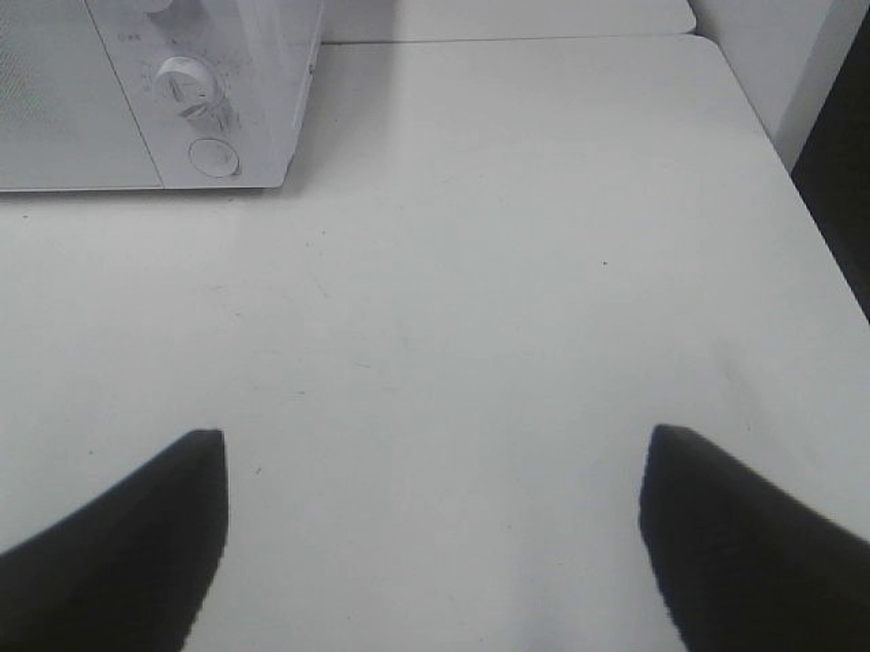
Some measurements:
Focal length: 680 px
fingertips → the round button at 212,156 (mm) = 436
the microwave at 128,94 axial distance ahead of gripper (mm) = 385
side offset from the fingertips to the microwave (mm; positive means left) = 199
